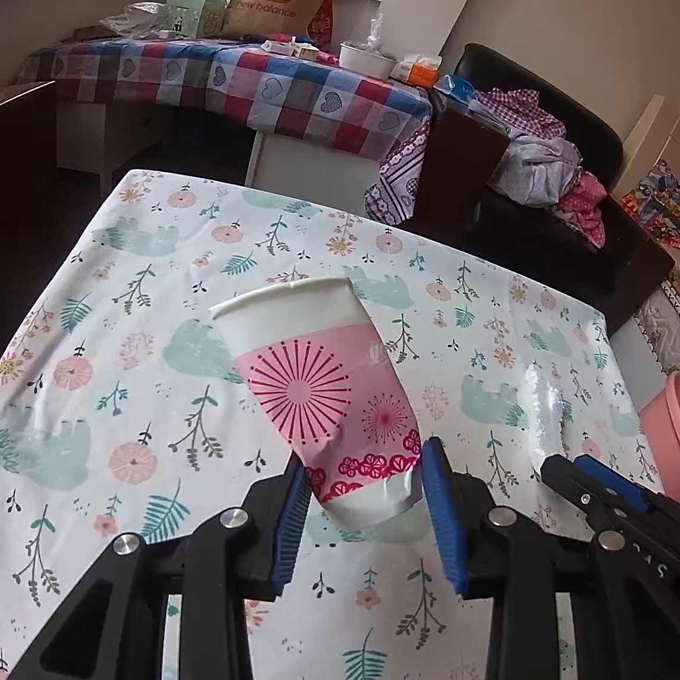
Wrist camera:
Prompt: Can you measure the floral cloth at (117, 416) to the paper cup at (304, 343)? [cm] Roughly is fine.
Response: 11 cm

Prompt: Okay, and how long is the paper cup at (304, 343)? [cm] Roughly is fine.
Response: 9 cm

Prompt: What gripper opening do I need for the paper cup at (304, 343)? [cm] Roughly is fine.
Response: 4 cm

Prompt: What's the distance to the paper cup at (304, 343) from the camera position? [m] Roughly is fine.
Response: 0.12 m

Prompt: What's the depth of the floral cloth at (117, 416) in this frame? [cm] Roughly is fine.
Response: 15 cm

